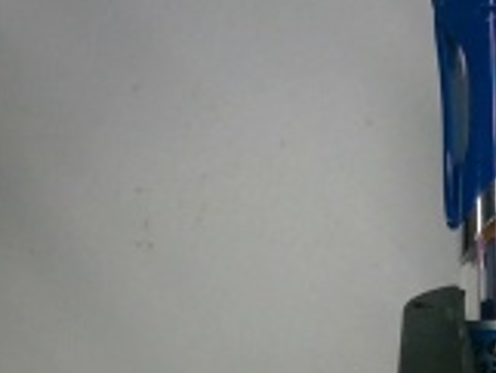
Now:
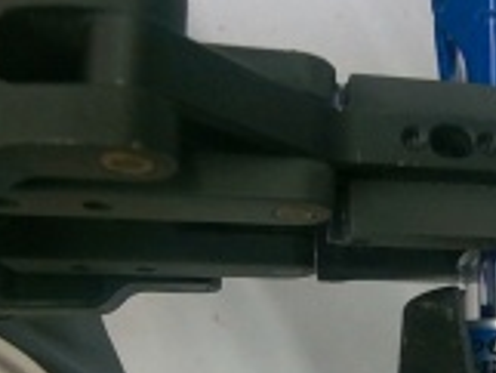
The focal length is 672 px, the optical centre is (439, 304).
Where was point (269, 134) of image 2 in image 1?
moved
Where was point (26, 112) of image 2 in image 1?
moved
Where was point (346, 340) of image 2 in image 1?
out of view
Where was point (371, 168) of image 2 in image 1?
moved
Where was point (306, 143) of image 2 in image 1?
moved
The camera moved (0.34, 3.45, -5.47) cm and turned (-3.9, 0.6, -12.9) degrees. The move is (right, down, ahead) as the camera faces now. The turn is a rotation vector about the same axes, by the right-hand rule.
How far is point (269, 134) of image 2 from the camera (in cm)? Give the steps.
In image 1: it moved, so can't triangulate
Depth ≈ 7.7 cm
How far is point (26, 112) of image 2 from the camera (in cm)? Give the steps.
In image 1: it moved, so can't triangulate
Depth ≈ 6.1 cm
